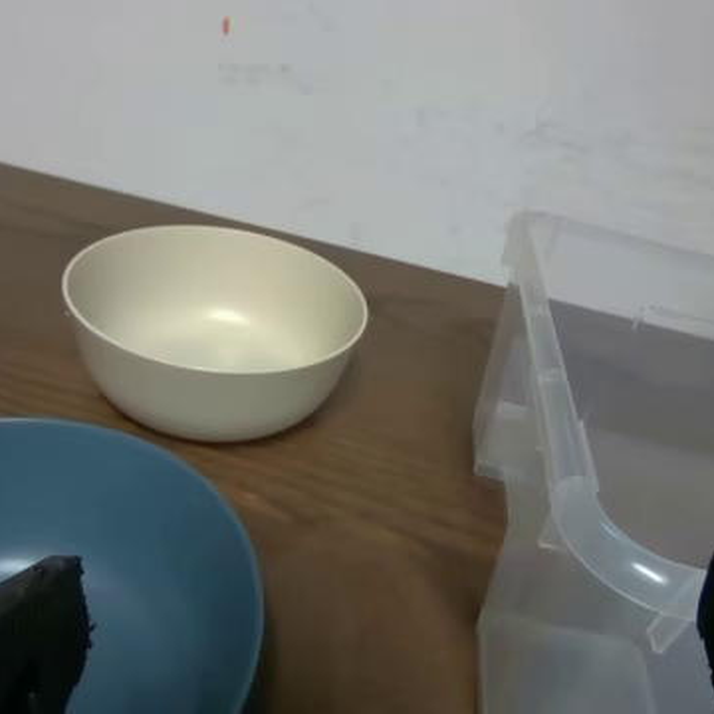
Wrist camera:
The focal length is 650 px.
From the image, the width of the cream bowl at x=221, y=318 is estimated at 0.149 metres.
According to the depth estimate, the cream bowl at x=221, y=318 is 0.439 metres from the camera.
